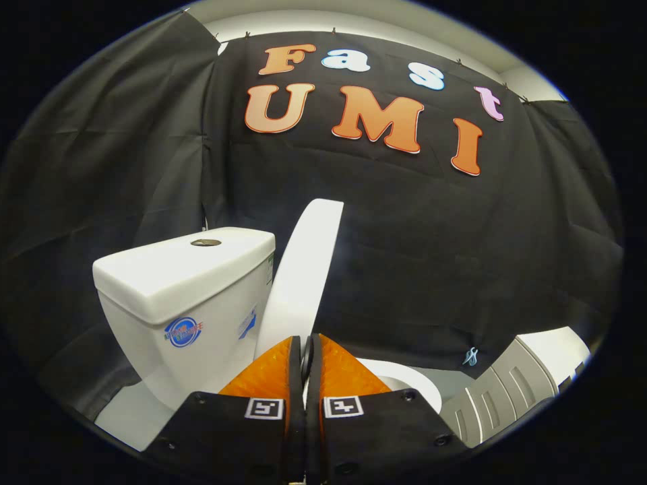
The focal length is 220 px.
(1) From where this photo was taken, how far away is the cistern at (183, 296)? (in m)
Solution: The cistern at (183, 296) sits about 0.17 meters away.
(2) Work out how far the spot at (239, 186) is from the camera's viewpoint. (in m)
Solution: About 0.97 meters from the camera.
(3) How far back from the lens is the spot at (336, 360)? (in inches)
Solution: 4 inches or so.
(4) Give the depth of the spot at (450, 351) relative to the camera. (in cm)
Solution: The depth is 94 centimeters.
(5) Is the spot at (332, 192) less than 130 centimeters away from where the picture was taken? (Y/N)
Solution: Y
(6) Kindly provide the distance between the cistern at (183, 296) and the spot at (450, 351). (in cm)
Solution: It's about 131 centimeters.
